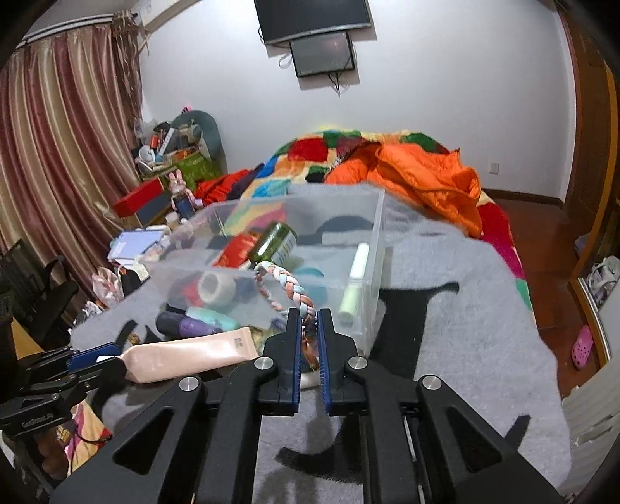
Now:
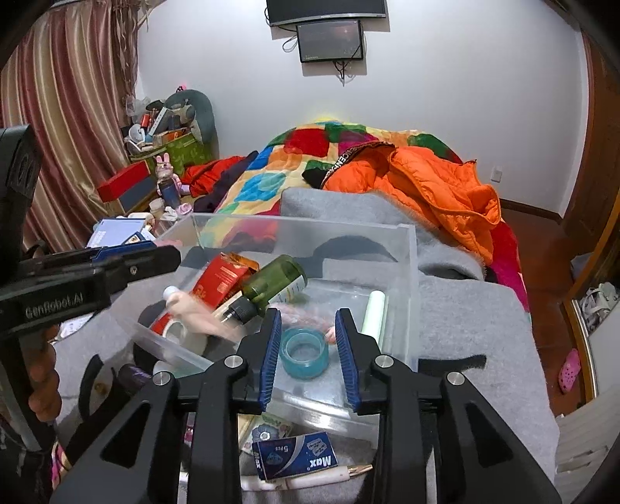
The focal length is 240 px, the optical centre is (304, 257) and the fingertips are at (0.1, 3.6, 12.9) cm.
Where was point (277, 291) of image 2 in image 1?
[275, 249]
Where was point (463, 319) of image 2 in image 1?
[437, 260]
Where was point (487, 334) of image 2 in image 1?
[460, 270]
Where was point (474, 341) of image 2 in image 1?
[447, 275]
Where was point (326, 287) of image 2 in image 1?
[323, 249]
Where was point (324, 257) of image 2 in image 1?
[323, 232]
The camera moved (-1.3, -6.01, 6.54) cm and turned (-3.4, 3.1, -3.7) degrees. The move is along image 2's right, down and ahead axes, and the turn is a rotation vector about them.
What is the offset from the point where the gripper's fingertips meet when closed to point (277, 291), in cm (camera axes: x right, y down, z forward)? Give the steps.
Match in image 1: (275, 249)
Lens distortion: small
Without the rotation = (275, 249) rotated by (3.4, -3.1, 3.7) degrees = (263, 232)
Shift in y = 232 - 291 = -59 px
Pixels from centre = 232 - 257 = -25 px
Depth = (focal length × move down - pixels from centre × move ahead) / shift = (240 × (-6.01) - (-25) × 6.54) / (-59) = (-1442.4 - (-163.5)) / (-59) = -1278.9 / (-59) = 21.7 cm
Right of the camera = (x - centre x) × depth / focal length = (277 - 304) × 21.7 / 240 = -2.4 cm
Down from the camera = (y - centre y) × depth / focal length = (291 - 257) × 21.7 / 240 = 3.1 cm
From the fingertips = (right, down, depth) - fingertips = (-2.4, 3.1, 21.7) - (0.1, 3.6, 12.9) = (-2.5, -0.5, 8.8) cm
Between the fingers? no
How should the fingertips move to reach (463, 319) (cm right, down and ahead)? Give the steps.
Match in image 1: (437, 260)
Lens distortion: too large to triangulate
Estimated depth ≈ 18.6 cm
Right of the camera ≈ 15.1 cm
Down from the camera ≈ 5.9 cm
From the fingertips = (right, down, depth) - fingertips = (15.1, 5.9, 18.6) - (0.1, 3.6, 12.9) = (15.0, 2.3, 5.7) cm
Between the fingers? no
